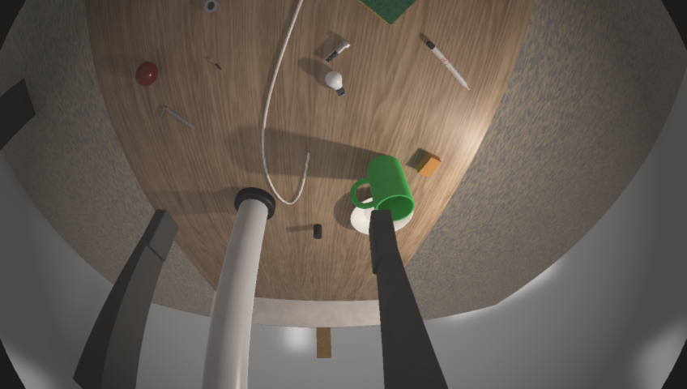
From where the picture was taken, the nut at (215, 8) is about 7.8 inches away.
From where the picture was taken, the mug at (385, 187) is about 14.0 inches away.
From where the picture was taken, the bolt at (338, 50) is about 10.4 inches away.
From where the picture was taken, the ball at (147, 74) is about 8.7 inches away.
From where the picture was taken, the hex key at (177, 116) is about 12.1 inches away.
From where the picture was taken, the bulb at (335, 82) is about 11.2 inches away.
